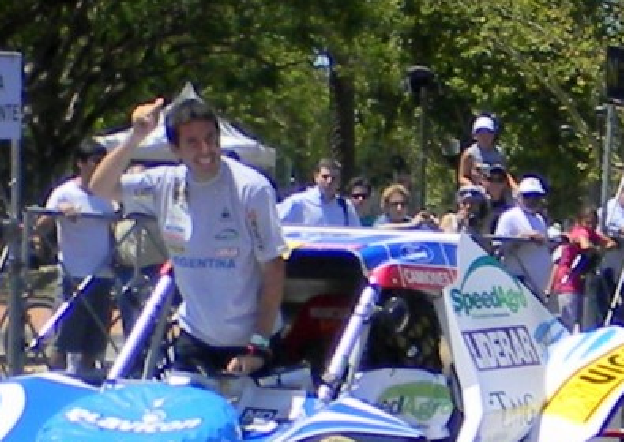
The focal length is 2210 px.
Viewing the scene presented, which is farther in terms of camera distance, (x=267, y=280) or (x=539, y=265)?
(x=539, y=265)

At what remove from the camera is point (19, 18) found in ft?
120

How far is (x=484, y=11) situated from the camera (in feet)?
178

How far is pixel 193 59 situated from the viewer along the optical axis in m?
38.3

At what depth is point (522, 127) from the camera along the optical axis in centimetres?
5979

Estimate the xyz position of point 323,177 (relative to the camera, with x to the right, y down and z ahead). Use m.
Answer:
(0.09, -0.37, 18.73)

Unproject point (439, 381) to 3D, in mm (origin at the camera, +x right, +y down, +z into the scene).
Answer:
(476, 596, 8187)

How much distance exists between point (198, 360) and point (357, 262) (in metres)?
0.70

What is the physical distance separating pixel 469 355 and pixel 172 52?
30.5 metres

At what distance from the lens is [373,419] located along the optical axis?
24.0 ft

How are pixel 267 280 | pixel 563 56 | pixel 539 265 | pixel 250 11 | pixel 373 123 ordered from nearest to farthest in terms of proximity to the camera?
pixel 267 280 → pixel 539 265 → pixel 250 11 → pixel 563 56 → pixel 373 123

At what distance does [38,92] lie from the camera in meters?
38.7

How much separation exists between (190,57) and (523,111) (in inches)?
874

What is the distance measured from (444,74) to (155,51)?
19670mm

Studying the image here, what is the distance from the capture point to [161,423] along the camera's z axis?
23.3 feet

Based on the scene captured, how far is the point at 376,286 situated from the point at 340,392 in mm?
444

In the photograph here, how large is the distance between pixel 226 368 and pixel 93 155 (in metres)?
7.09

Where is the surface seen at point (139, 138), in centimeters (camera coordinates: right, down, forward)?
(-62, -30, 805)

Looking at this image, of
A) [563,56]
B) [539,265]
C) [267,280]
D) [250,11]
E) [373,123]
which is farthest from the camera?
[373,123]

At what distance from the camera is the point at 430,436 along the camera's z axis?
8070 millimetres

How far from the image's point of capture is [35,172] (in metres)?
39.1

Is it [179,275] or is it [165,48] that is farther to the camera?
[165,48]

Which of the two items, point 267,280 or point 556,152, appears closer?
point 267,280
